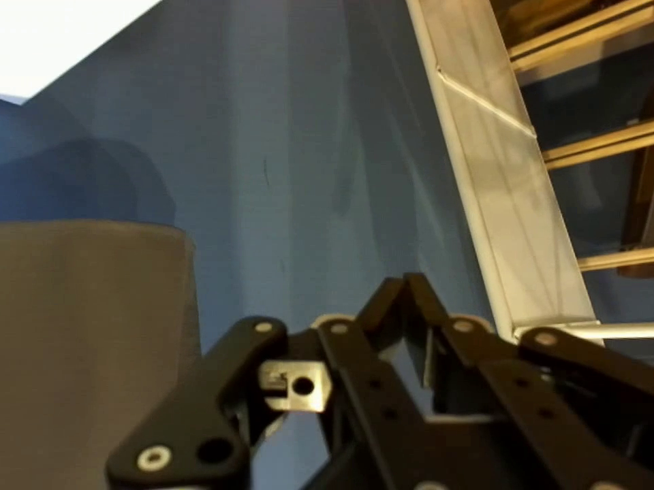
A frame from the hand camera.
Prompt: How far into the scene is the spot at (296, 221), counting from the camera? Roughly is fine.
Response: around 0.75 m

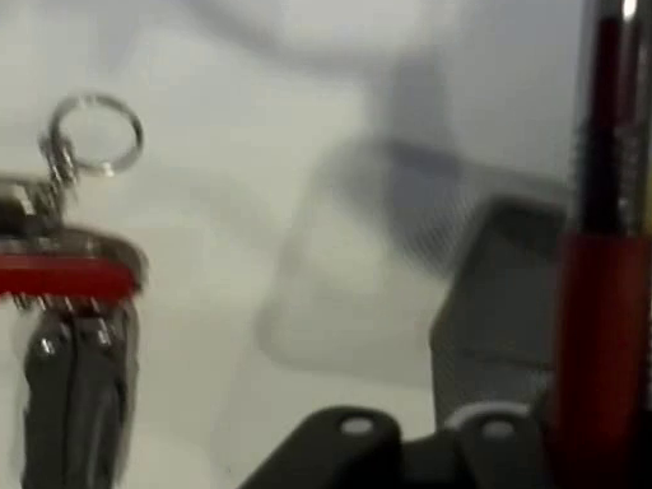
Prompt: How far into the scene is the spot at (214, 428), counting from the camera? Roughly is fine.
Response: around 0.37 m

